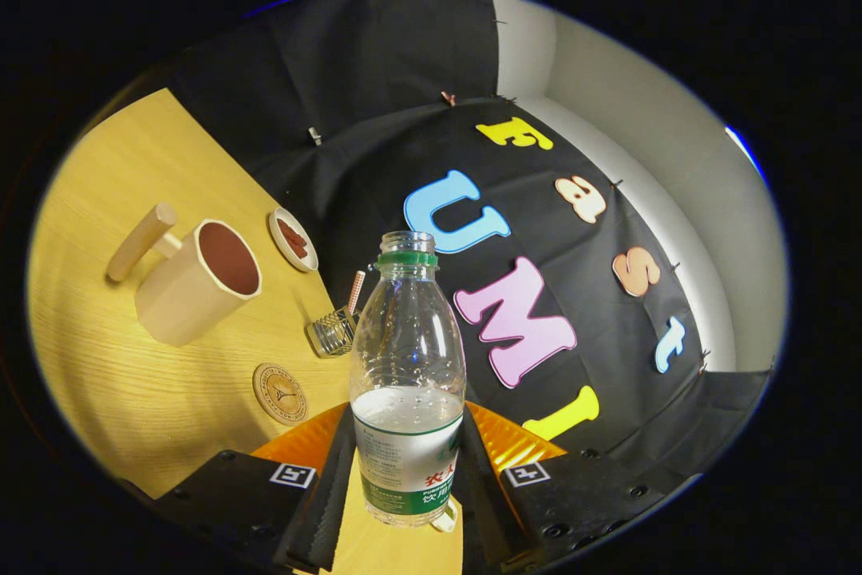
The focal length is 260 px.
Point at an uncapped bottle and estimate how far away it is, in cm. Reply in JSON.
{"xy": [408, 375], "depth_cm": 11.4}
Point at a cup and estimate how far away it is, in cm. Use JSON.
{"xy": [199, 279], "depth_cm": 13.5}
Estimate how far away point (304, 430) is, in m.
0.10
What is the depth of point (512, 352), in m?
0.69
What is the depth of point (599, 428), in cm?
60.2
